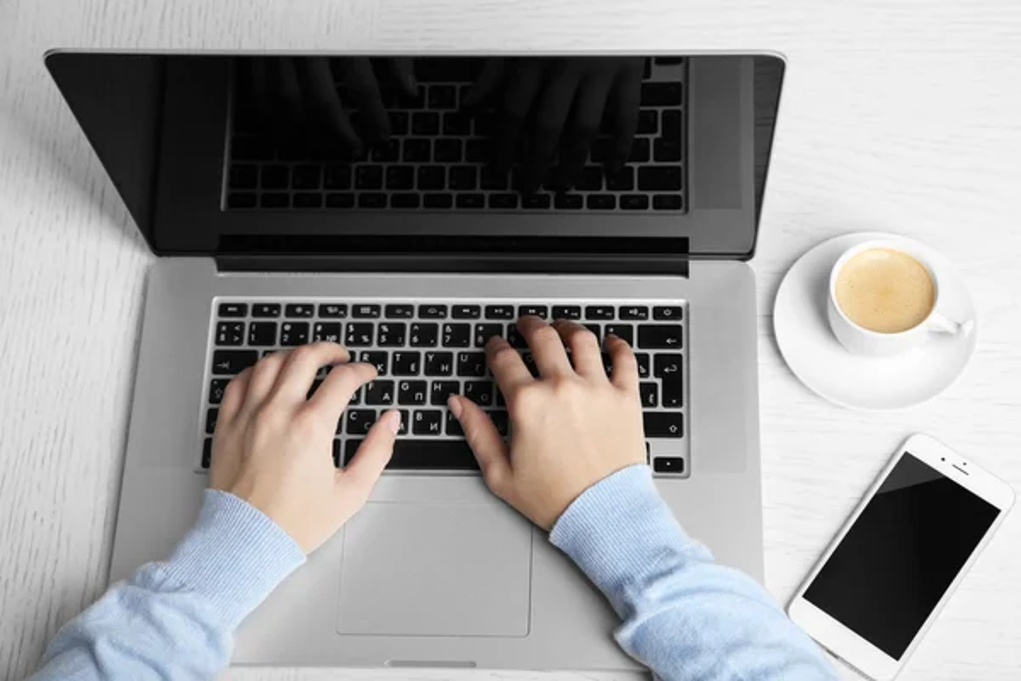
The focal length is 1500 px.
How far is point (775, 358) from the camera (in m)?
0.877
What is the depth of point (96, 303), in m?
0.907
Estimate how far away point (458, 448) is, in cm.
86.6
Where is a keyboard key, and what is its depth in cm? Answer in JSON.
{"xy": [424, 453], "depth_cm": 86.6}
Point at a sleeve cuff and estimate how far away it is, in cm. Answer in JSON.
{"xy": [621, 533], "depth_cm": 82.5}
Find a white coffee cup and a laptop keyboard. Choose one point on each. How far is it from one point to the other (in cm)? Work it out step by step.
White coffee cup: pixel (895, 339), depth ~ 83.4 cm
Laptop keyboard: pixel (446, 366), depth ~ 88.1 cm
Offset in the image plane ~ 25.2 cm
Depth offset = 88.1 - 83.4 = 4.7 cm
Straight-line distance = sqrt(offset in the image plane**2 + depth offset**2) = sqrt(25.2**2 + 4.7**2) = 25.6 cm
